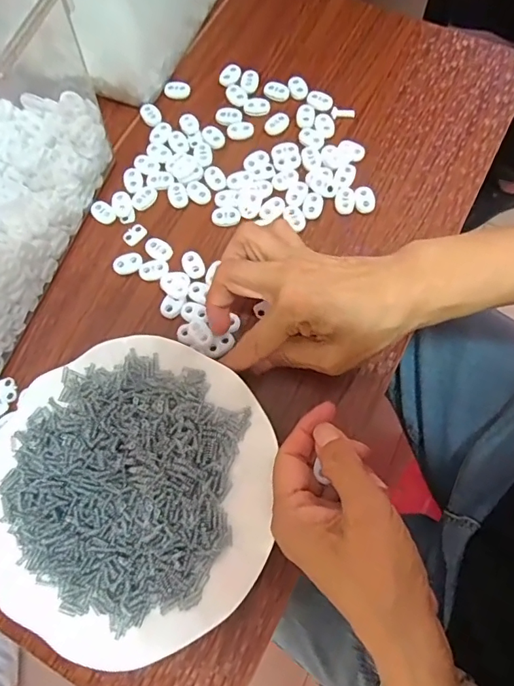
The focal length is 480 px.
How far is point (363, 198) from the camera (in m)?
0.37
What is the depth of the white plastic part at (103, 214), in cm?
38.5
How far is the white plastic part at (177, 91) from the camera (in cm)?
42.3
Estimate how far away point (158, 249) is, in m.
0.37
